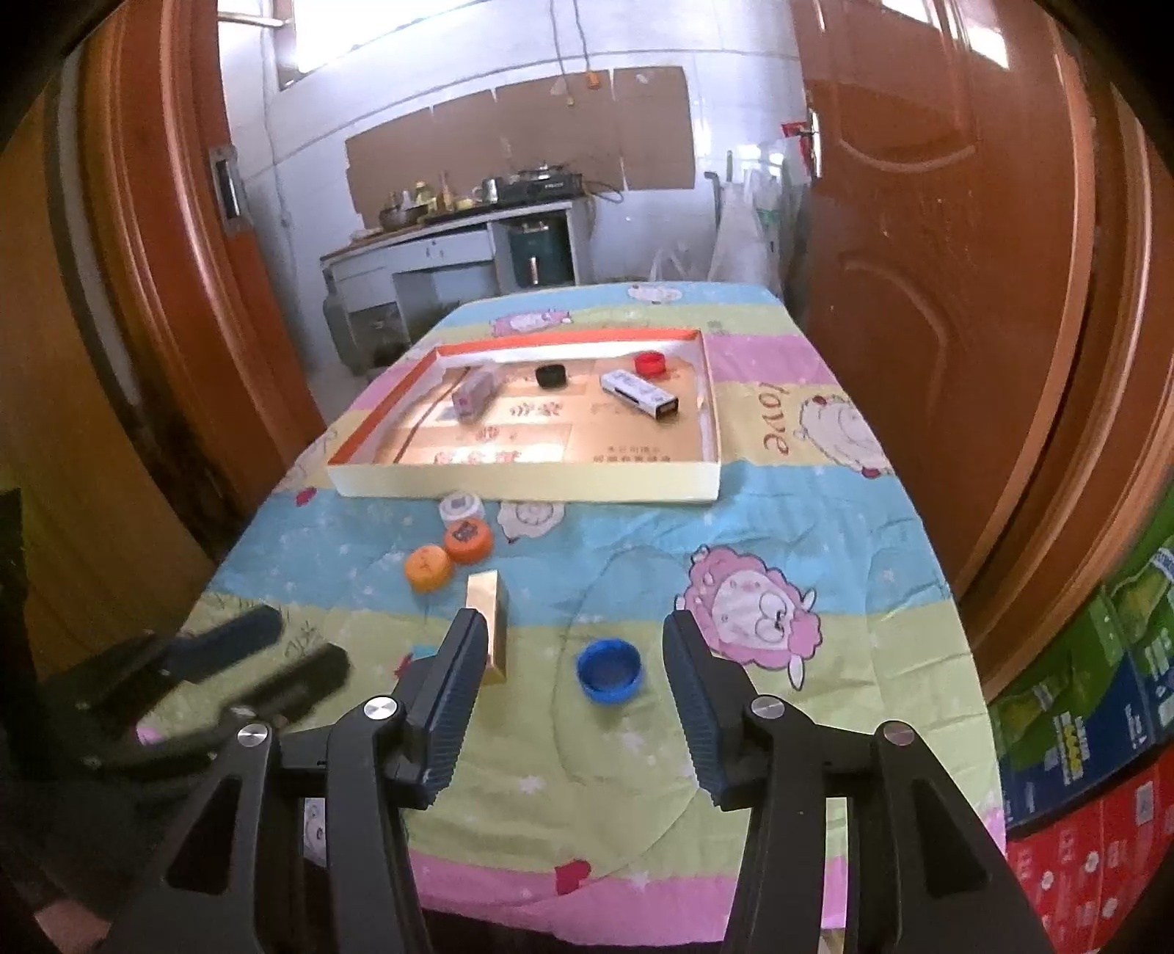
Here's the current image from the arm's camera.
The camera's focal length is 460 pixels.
In the real scene, the cartoon-print quilt at pixel (808, 514) and the pink-white box at pixel (474, 393) are separated by 30.1 cm, point to point.
Edge to edge, the blue cap at pixel (610, 672) spans 3.1 cm.
In the depth comparison of the kitchen counter at pixel (441, 235) and the white cap at pixel (461, 507), the closer one is the white cap.
Of the shallow tray at pixel (529, 481) and the black cap at pixel (551, 376), the shallower in depth is the shallow tray.
